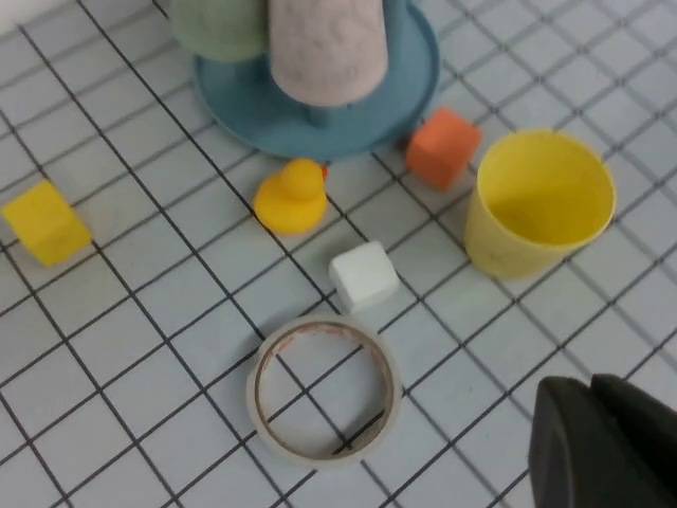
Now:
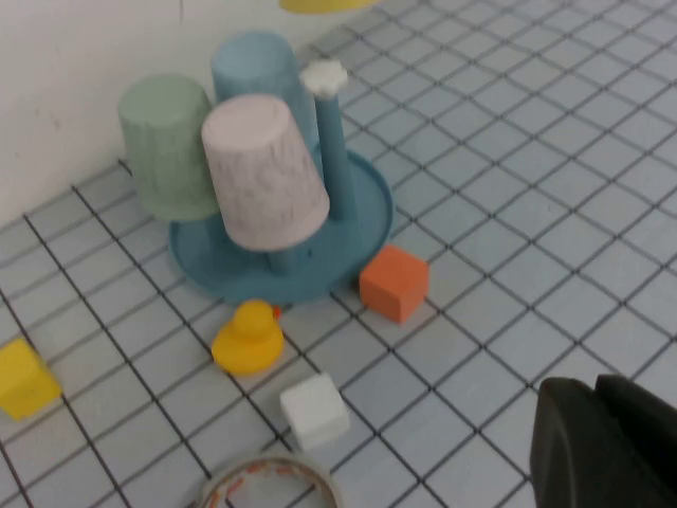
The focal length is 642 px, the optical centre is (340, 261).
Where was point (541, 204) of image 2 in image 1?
[589, 72]
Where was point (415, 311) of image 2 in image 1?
[458, 178]
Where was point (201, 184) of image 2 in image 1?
[250, 22]
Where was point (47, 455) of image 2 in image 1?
[87, 302]
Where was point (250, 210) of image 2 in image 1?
[313, 61]
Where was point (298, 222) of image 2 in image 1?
[358, 78]
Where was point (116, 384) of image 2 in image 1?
[152, 234]
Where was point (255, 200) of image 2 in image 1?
[321, 51]
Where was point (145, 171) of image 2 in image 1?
[188, 0]
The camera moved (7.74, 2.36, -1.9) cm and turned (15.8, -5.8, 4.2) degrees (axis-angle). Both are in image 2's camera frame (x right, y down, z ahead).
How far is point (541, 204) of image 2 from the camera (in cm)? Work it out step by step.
Match in image 1: (589, 72)
Lens distortion: small
With the camera's turn undone = (589, 72) rotated by (-15.8, 5.8, -4.2) degrees = (645, 230)
Parallax in x = 645 - 541 = 104 px
Pixels from centre = 645 - 340 = 305 px
Depth = (focal length * move right - pixels from centre * move ahead) / parallax = (642 * 7.74 - 305 * (-1.9)) / 104 = (4969.08 - (-579.5)) / 104 = 5548.58 / 104 = 53.4 cm
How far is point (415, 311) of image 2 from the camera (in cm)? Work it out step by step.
Match in image 1: (458, 178)
Lens distortion: small
With the camera's turn undone = (458, 178) rotated by (-15.8, 5.8, -4.2) degrees = (527, 345)
Parallax in x = 527 - 415 = 112 px
Pixels from centre = 527 - 340 = 187 px
Depth = (focal length * move right - pixels from centre * move ahead) / parallax = (642 * 7.74 - 187 * (-1.9)) / 112 = (4969.08 - (-355.3)) / 112 = 5324.38 / 112 = 47.5 cm
